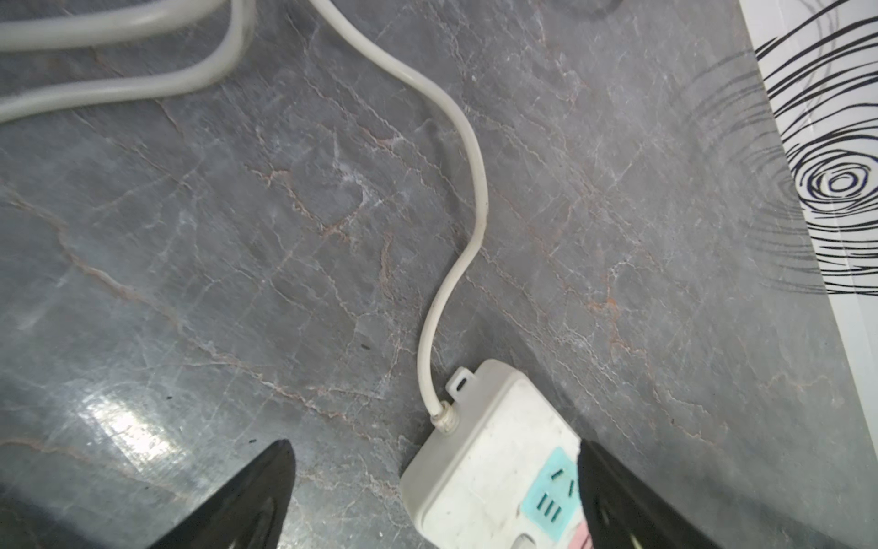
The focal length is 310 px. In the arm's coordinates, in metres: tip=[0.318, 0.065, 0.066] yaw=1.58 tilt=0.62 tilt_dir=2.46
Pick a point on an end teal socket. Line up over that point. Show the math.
End teal socket: pixel (546, 494)
Where the gripper would land: (385, 386)
Offset right in the image ≈ 0.074 m
Offset up in the image ≈ -0.053 m
Image right, in the arm's axes = (cos(yaw), sin(yaw)) = (cos(1.58), sin(1.58)) = (-0.009, 1.000)
Image up, in the arm's axes = (-sin(yaw), cos(yaw)) = (-1.000, -0.009)
Move = offset right × image right + offset up × image up = 0.074 × (-0.009, 1.000) + (-0.053) × (-1.000, -0.009) = (0.052, 0.074) m
Target = tip + move = (0.318, 0.065) + (0.052, 0.074) = (0.370, 0.139) m
Length of the move = √(0.052² + 0.074²) = 0.090 m
Already lined up (within 0.02 m)? 0.090 ≥ 0.02, so no
